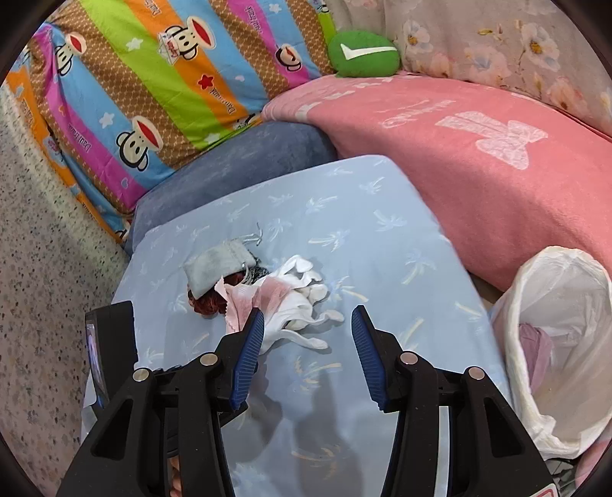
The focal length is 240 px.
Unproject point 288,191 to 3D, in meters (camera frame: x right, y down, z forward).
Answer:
(-0.036, -0.125, 0.437)

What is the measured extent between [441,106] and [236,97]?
78.6cm

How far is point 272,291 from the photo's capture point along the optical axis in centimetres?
23.5

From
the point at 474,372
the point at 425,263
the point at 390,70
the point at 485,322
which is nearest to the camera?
the point at 474,372

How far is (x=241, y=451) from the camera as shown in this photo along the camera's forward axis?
170 mm

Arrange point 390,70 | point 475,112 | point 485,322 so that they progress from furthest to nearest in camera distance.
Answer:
point 390,70, point 475,112, point 485,322

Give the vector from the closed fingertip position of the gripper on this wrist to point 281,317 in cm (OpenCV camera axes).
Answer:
(-2.6, 2.2, 9.4)

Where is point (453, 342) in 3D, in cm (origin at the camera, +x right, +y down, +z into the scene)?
(13.9, 8.1, 18.5)

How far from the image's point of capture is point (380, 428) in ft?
0.520

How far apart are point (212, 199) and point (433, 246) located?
58.1 centimetres

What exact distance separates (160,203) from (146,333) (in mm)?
489

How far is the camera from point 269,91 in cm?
86.1

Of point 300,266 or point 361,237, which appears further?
point 361,237

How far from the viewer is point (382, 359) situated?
0.081 meters

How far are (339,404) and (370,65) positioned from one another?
125.1cm

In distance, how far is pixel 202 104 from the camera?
733 millimetres

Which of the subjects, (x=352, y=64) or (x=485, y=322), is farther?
(x=352, y=64)

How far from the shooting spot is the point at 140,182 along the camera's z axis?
2.500 feet

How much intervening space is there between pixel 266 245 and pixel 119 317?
257 millimetres

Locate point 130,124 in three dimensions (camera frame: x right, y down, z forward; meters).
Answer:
(-0.677, -0.508, 0.603)

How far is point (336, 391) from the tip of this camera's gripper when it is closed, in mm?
112

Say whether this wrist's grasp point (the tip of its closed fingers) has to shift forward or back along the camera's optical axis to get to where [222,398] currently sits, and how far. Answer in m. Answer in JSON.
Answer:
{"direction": "back", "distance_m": 0.065}

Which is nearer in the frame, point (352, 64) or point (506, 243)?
point (506, 243)

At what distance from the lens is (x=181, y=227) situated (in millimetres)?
498

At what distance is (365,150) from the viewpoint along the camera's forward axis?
53.3 centimetres

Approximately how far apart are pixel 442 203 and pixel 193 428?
1.571ft

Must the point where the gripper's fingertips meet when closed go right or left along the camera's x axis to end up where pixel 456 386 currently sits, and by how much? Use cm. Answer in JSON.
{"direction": "right", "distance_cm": 5.4}
